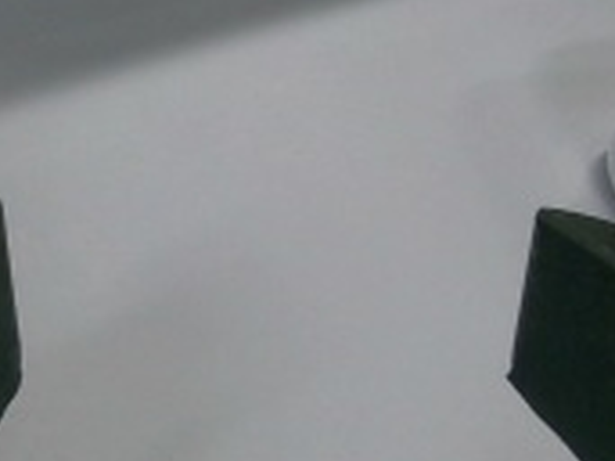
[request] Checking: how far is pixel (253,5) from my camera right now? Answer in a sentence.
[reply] Pixel (253,5) has a depth from the camera of 264mm.
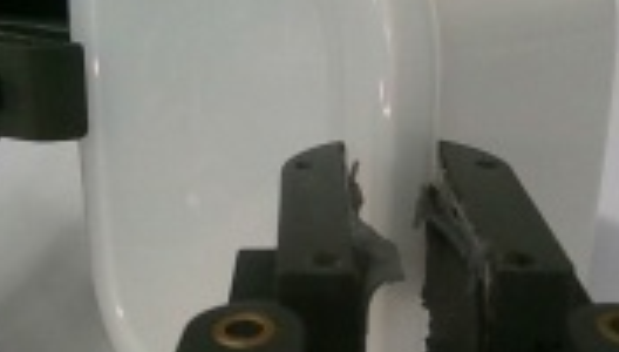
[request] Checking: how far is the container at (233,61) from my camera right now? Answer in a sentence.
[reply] The container at (233,61) has a depth from the camera of 156mm.
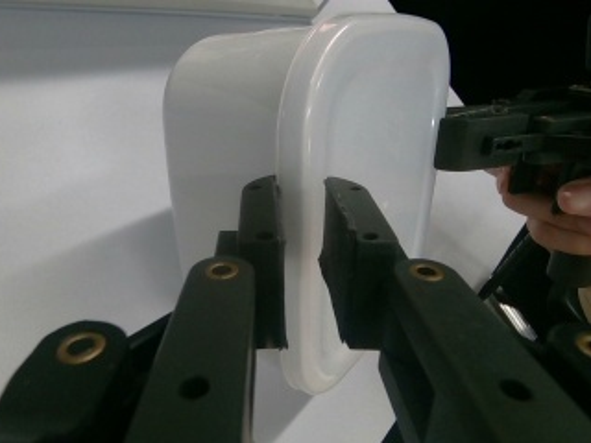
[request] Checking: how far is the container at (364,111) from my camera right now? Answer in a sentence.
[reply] The container at (364,111) has a depth from the camera of 155mm.
